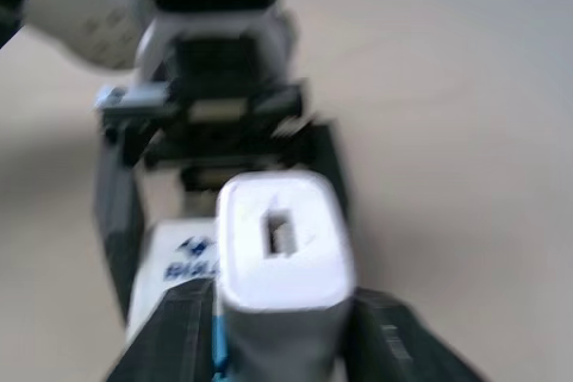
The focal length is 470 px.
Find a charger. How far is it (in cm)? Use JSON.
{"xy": [285, 260], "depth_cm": 8.9}
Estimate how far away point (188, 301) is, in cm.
8.5
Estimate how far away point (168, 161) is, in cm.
18.7
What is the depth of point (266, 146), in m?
0.188
